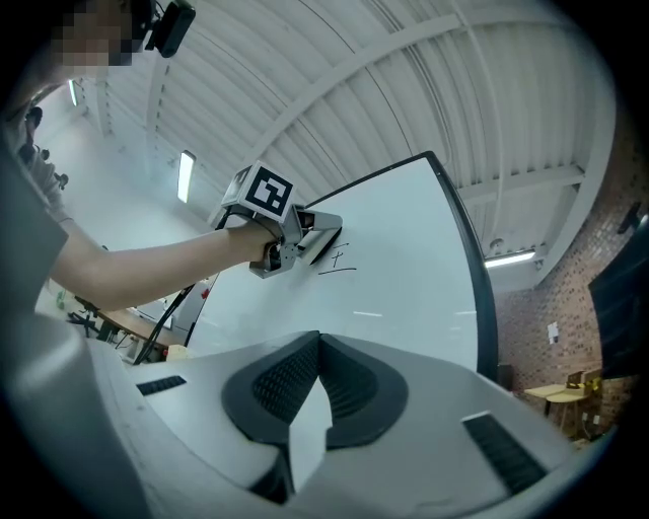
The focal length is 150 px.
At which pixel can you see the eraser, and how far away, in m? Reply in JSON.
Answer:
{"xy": [319, 235], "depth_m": 0.301}

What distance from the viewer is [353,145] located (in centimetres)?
121.5

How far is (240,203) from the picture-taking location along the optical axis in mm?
168

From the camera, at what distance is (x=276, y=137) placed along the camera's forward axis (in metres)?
1.252

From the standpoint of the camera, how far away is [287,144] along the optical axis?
1309 millimetres

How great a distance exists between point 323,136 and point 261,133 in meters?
0.656

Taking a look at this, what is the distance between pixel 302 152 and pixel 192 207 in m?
2.898

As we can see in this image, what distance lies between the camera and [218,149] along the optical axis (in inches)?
56.42

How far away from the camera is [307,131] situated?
1169 millimetres

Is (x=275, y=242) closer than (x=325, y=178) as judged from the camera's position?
Yes

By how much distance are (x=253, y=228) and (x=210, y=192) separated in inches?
112.80

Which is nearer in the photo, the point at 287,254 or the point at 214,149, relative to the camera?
the point at 287,254

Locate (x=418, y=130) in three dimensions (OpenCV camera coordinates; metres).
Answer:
(0.791, -1.104, 0.929)

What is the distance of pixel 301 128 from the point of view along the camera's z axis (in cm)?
114.9

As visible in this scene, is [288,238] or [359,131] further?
[359,131]

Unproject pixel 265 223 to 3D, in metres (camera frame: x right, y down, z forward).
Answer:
(-0.090, -0.059, 0.224)

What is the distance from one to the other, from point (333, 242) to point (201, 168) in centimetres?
267.8

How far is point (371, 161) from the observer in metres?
1.311
